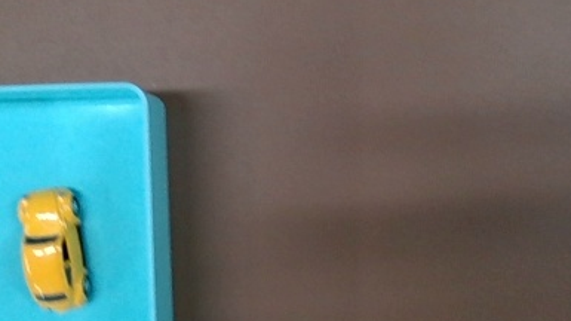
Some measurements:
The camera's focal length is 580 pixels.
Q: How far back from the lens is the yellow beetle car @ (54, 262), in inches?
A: 18.4 in
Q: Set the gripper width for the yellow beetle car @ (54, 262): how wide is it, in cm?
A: 4.5 cm
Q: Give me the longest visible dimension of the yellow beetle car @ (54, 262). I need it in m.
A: 0.102 m
